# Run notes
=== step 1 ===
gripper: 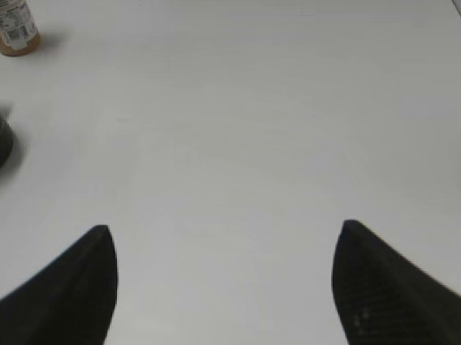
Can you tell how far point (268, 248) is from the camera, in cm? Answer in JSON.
{"estimate_cm": 35.7}

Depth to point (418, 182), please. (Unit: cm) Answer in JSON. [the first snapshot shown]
{"estimate_cm": 39.5}

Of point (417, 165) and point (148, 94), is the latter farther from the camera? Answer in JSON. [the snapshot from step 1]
{"estimate": true}

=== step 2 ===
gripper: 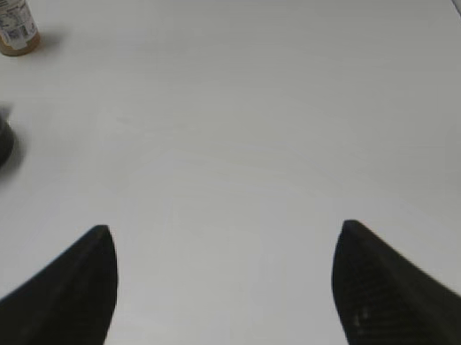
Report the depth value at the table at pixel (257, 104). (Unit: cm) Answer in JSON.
{"estimate_cm": 46.2}

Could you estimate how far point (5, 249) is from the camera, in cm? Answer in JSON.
{"estimate_cm": 36.1}

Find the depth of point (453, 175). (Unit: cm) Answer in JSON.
{"estimate_cm": 39.9}

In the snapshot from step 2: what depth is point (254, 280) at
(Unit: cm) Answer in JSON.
{"estimate_cm": 34.1}

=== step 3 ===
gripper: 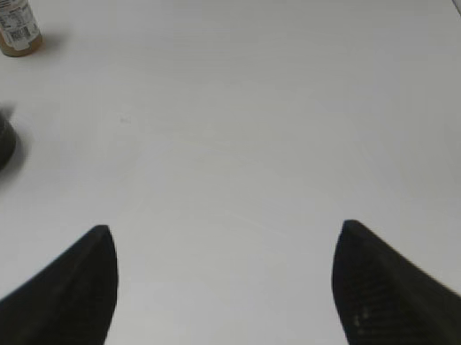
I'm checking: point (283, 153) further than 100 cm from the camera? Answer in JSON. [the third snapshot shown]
{"estimate": false}

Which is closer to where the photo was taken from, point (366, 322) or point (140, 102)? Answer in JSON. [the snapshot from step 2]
{"estimate": "point (366, 322)"}

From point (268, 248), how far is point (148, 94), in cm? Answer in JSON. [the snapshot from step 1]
{"estimate_cm": 22.5}

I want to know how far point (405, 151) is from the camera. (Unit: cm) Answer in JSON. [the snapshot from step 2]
{"estimate_cm": 41.8}

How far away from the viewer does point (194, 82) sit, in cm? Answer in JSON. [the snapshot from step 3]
{"estimate_cm": 48.8}

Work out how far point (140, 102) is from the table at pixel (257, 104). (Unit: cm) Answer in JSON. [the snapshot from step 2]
{"estimate_cm": 12.6}

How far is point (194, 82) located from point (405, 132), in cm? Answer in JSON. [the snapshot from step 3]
{"estimate_cm": 22.9}

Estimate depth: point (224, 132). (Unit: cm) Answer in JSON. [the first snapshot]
{"estimate_cm": 43.7}

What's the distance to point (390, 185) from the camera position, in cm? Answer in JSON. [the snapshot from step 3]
{"estimate_cm": 39.4}

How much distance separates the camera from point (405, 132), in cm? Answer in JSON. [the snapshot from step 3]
{"estimate_cm": 43.4}

